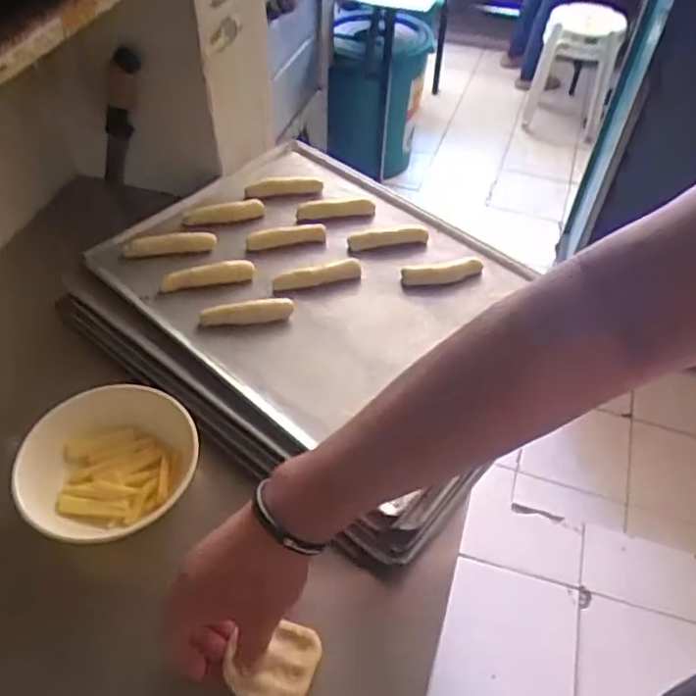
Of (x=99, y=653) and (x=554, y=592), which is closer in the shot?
(x=99, y=653)

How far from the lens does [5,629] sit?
0.509m

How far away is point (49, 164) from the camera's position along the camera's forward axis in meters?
0.865

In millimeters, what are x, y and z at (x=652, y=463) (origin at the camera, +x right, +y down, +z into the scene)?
(824, 312, 1718)

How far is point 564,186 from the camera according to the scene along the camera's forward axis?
257.5cm

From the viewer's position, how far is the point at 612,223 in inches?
77.01

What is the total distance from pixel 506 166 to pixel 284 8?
47.23 inches

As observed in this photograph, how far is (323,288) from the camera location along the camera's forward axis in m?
0.660

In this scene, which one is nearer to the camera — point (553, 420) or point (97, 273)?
point (553, 420)

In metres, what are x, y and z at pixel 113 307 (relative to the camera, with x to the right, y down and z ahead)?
(-0.241, -0.042, 0.650)

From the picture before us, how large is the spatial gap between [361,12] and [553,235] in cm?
113.1

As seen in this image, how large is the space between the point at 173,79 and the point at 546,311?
570 mm

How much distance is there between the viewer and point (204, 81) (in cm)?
74.7

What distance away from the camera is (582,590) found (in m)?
1.342

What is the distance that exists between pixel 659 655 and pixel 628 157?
1.246 m

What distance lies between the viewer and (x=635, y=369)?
0.366 meters

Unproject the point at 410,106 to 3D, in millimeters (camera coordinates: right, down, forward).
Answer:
(262, -1019, 2675)

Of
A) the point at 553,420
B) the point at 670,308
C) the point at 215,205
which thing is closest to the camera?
the point at 670,308

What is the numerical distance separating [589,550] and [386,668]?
1012mm

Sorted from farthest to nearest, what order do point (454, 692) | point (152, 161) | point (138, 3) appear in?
point (454, 692), point (152, 161), point (138, 3)

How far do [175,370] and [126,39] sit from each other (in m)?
0.367

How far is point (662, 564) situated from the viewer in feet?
4.507

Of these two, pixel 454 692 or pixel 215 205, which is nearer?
pixel 215 205
